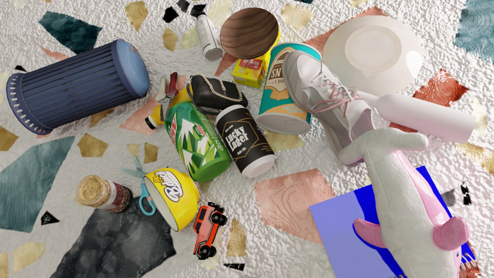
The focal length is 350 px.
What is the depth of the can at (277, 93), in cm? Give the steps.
Opposite edges: (297, 42), (281, 134)
True span ≈ 17.4 cm
Apparent span = √((297 - 281)² + (134 - 42)²) = 93 px
Depth = focal length × true span / apparent span = 350 × 17.4 / 93 = 65.5 cm
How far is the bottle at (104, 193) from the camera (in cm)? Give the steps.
Opposite edges: (76, 187), (132, 201)
True span ≈ 10.9 cm
Apparent span = √((132 - 76)² + (201 - 187)²) = 58 px
Depth = focal length × true span / apparent span = 350 × 10.9 / 58 = 65.8 cm
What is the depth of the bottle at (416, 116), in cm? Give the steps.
Opposite edges: (357, 94), (473, 130)
True span ≈ 21.4 cm
Apparent span = √((473 - 357)² + (130 - 94)²) = 121 px
Depth = focal length × true span / apparent span = 350 × 21.4 / 121 = 61.9 cm
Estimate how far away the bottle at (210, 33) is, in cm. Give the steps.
Opposite edges: (199, 13), (216, 60)
True span ≈ 11.0 cm
Apparent span = √((216 - 199)² + (60 - 13)²) = 50 px
Depth = focal length × true span / apparent span = 350 × 11.0 / 50 = 77.0 cm
